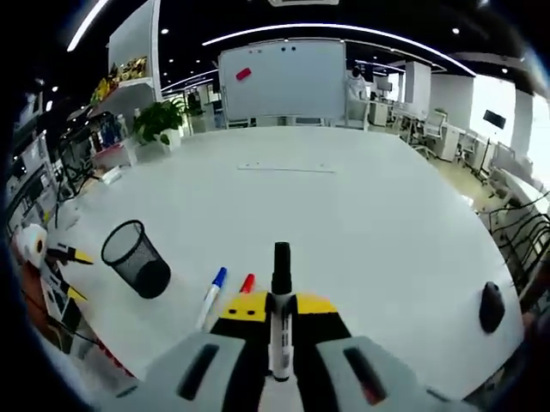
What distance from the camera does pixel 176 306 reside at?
197mm

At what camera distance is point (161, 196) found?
440 millimetres

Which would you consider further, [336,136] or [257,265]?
[336,136]

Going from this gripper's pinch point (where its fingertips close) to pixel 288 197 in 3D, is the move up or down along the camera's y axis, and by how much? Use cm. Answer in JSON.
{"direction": "up", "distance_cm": 7.4}

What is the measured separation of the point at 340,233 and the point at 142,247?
30.9 centimetres

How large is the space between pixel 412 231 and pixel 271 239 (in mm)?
272

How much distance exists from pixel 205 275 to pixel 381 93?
6.557 meters

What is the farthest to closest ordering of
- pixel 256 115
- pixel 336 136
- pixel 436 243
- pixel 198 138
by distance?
pixel 256 115 > pixel 198 138 > pixel 336 136 > pixel 436 243

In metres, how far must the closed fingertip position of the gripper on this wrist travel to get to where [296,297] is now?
0.028

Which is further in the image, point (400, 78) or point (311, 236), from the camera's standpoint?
point (400, 78)

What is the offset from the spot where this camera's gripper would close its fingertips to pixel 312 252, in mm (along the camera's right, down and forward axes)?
(33, 17, 146)

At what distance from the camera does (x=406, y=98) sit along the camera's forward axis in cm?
402.1

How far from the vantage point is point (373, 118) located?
436.7 cm

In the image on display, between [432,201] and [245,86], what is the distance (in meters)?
1.311

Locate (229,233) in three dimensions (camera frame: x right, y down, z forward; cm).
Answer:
(-10.1, 4.9, 31.7)

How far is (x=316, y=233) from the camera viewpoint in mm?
306

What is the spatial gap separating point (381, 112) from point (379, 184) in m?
5.291

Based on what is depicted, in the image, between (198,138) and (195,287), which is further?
(198,138)

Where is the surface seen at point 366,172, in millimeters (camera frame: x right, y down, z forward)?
(237, -96, 478)

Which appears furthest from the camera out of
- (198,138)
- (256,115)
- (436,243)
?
(256,115)

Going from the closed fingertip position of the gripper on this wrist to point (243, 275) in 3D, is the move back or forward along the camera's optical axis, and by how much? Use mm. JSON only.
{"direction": "forward", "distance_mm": 117}

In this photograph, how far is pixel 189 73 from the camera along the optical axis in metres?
3.821

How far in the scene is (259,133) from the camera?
875mm

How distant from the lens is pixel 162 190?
18.37 inches

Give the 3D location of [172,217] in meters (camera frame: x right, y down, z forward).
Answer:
(-0.260, 0.026, 0.363)

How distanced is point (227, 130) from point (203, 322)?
106.3 cm

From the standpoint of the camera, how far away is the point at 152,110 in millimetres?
646
